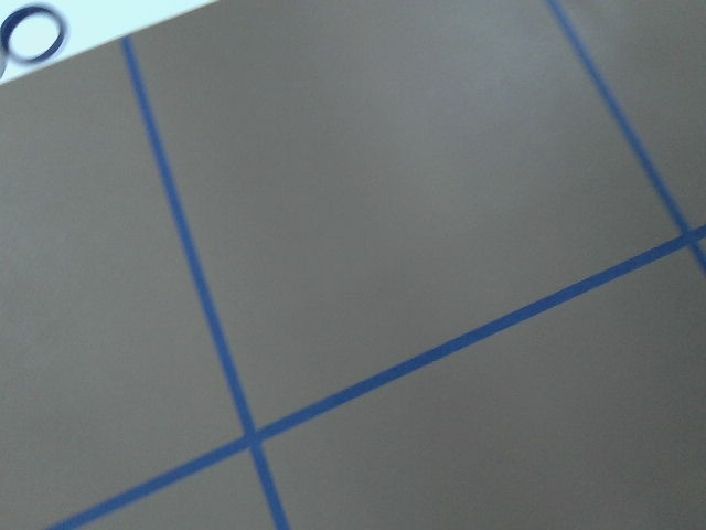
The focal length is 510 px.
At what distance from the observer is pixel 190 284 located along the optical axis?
0.423 meters

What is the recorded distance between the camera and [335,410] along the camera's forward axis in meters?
0.400

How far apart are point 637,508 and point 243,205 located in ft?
1.268

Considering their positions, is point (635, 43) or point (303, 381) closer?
point (303, 381)

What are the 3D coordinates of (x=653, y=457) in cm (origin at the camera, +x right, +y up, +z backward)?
(22.7, -14.4, -38.5)

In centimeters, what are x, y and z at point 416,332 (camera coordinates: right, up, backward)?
(5.1, -5.3, -41.0)

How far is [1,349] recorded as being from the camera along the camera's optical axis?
41.8cm

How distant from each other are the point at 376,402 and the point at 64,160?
340 millimetres

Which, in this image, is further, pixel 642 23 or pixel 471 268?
pixel 642 23

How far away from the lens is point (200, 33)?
467 millimetres

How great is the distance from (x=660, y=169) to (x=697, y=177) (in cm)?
3.1

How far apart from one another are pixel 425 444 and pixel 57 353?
0.303m

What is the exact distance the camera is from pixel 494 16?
461mm

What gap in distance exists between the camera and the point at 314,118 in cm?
44.9

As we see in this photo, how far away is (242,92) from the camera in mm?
455

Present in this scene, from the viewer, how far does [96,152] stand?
1.472ft

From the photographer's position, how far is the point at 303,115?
1.474 feet

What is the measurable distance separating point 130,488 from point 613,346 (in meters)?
0.392

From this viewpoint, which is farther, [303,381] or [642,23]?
[642,23]

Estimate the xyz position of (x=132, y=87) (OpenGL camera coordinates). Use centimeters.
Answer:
(-19.8, 16.1, -45.9)
